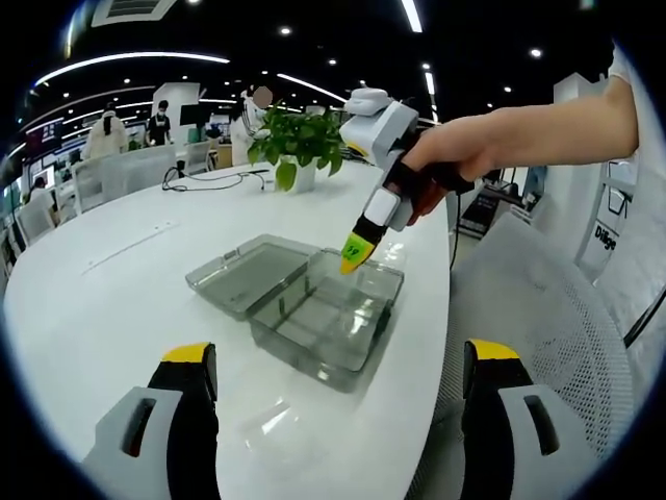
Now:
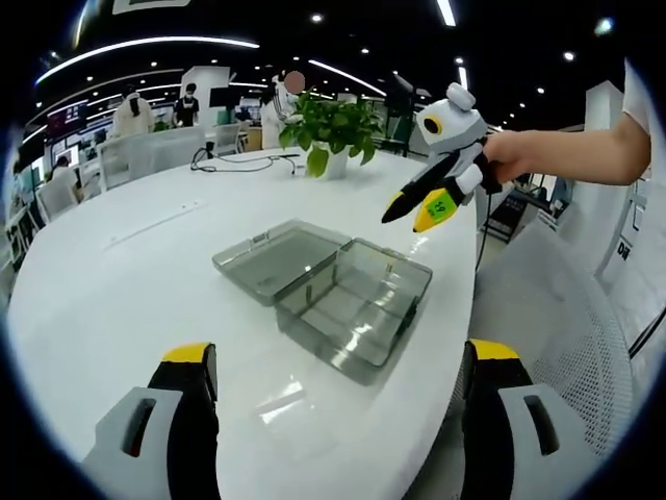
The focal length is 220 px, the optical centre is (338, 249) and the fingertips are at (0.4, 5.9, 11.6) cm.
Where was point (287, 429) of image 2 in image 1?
[273, 442]
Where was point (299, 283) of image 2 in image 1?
[271, 297]
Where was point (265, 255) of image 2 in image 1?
[238, 271]
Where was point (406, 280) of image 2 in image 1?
[378, 285]
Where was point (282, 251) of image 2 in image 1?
[253, 266]
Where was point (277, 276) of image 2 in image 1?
[249, 291]
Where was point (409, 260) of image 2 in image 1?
[380, 266]
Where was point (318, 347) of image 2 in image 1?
[295, 358]
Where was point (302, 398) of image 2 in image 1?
[284, 410]
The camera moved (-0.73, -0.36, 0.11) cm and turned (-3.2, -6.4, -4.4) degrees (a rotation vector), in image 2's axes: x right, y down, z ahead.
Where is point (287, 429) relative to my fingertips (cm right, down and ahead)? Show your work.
In image 1: (273, 442)
Lens distortion: too large to triangulate
Estimated depth: about 12.7 cm
Right of the camera: about -4.0 cm
Down from the camera: about 14.2 cm
From the fingertips = (right, down, depth) - fingertips = (-4.0, 14.2, 12.7) - (0.4, 5.9, 11.6) = (-4.4, 8.3, 1.1) cm
Between the fingers? no
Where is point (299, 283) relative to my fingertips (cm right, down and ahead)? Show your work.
In image 1: (271, 297)
Lens distortion: small
Corrected for the turn = (271, 297) rotated by (3.2, 6.4, 4.4) degrees = (295, 279)
Shift in x = 295 - 299 = -4 px, too small to triangulate
Estimated depth: about 22.3 cm
Right of the camera: about -4.0 cm
Down from the camera: about 3.6 cm
From the fingertips = (right, down, depth) - fingertips = (-4.0, 3.6, 22.3) - (0.4, 5.9, 11.6) = (-4.4, -2.3, 10.7) cm
Between the fingers? no
